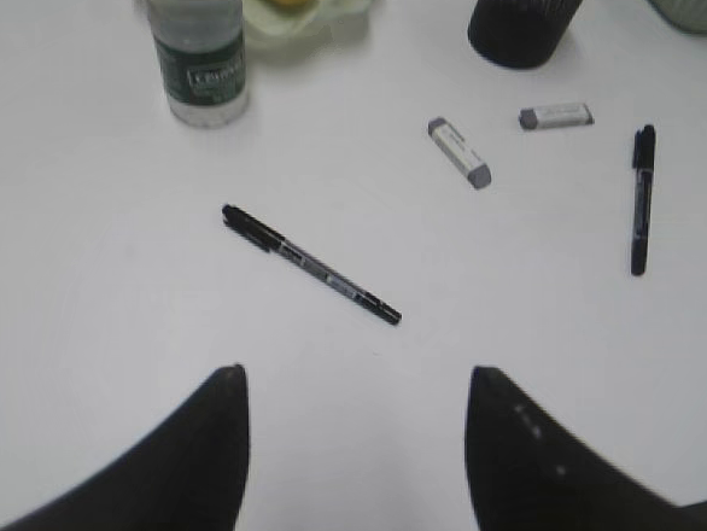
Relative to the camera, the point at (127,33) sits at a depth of 469mm.
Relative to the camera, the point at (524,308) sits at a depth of 399mm.
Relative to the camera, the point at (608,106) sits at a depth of 498mm.
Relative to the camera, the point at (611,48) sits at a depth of 533mm.
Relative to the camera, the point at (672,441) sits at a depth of 371mm.
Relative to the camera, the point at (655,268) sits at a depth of 427mm.
